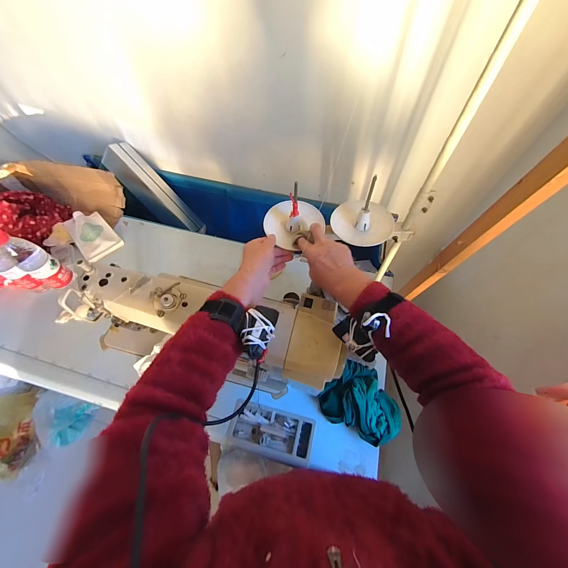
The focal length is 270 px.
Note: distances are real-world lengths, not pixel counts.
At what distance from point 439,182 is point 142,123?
3.149 feet

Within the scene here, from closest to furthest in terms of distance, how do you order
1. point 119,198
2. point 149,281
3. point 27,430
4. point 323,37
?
point 149,281
point 323,37
point 119,198
point 27,430

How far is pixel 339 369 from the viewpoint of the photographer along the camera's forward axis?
0.472m

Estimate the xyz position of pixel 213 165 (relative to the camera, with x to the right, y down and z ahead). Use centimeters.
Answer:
(-24.7, -41.3, 93.0)

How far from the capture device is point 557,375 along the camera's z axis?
1.486ft

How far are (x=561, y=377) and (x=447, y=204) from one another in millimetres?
541

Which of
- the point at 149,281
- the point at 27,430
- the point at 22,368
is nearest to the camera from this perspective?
the point at 149,281

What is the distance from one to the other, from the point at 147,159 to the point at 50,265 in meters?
0.523

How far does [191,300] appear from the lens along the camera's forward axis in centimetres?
49.9

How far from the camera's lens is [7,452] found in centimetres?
112.4

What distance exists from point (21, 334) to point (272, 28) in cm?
95.7

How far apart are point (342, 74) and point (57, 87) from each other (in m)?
0.899

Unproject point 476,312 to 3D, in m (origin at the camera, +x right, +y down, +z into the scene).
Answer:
(0.495, 0.072, 0.685)

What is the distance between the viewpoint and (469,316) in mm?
711

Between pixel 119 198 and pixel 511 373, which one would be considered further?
pixel 119 198

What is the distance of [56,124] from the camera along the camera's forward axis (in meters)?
0.982

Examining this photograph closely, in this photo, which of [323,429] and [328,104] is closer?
[323,429]

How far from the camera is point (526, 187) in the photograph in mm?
309

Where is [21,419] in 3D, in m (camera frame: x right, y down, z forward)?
(-1.178, 0.609, 1.194)

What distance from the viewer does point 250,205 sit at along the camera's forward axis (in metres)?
1.032

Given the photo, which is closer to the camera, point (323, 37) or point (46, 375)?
point (323, 37)

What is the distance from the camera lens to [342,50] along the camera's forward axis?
0.584 meters

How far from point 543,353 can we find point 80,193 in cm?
126.2
